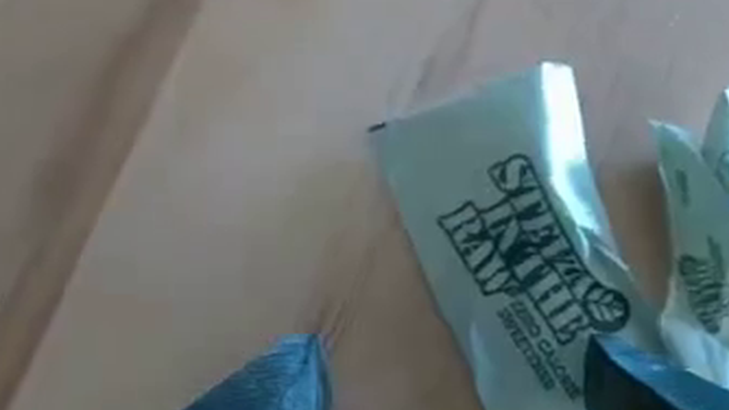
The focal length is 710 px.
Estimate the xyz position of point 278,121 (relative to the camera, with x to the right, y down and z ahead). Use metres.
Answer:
(-0.014, -0.013, 0.116)

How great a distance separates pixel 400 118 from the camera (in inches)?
4.57

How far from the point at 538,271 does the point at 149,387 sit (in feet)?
0.20

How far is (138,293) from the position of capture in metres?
0.11

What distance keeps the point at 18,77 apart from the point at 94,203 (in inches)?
0.98

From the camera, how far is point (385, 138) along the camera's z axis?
0.12m

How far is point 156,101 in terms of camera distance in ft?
0.38

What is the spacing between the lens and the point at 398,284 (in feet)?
0.36

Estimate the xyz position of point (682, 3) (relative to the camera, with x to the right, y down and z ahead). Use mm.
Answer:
(54, -34, 120)

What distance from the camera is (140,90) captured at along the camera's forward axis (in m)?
0.12

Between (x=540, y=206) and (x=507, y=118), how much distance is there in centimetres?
1.6

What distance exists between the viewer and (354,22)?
0.12 metres

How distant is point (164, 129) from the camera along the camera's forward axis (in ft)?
0.38

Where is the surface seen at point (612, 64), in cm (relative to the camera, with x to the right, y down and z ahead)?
(4.2, -2.3, 11.8)

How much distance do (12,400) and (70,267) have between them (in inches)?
0.86

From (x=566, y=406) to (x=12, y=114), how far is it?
9.8cm

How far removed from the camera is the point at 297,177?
0.11 m

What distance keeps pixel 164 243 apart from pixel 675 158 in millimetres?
82
